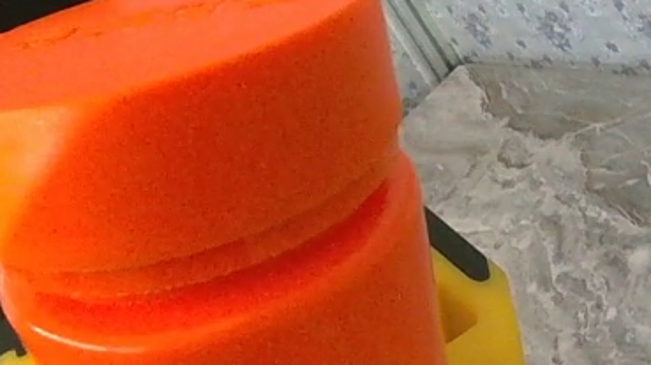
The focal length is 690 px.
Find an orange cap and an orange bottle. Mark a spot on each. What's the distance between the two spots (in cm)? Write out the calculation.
Orange cap: at (161, 122), depth ≈ 5.3 cm
Orange bottle: at (177, 170), depth ≈ 5.5 cm
Difference in the image plane ≈ 0.4 cm
Depth difference = 5.5 - 5.3 = 0.2 cm
Straight-line distance = √(difference in the image plane² + depth difference²) = √(0.4² + 0.2²) = 0.4 cm
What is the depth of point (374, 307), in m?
0.066
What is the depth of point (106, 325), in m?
0.064
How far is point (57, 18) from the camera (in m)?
0.087
